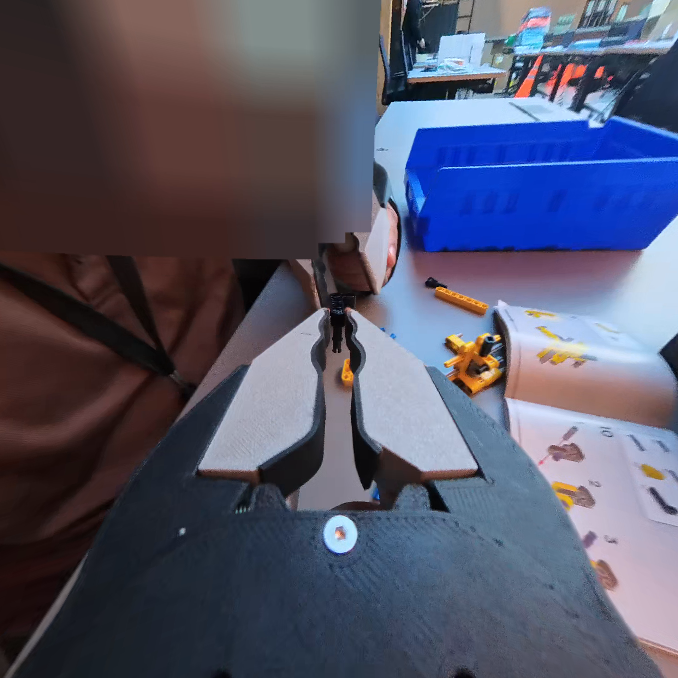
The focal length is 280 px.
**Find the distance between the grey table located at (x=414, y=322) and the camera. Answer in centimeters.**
~28 centimetres.

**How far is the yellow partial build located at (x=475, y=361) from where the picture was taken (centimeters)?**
~22 centimetres.

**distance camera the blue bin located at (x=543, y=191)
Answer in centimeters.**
~30 centimetres.

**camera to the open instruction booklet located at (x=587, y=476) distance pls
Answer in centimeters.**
~17 centimetres.

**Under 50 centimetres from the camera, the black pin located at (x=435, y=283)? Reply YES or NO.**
YES.

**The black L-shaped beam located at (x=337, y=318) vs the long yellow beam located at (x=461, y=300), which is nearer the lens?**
The black L-shaped beam.

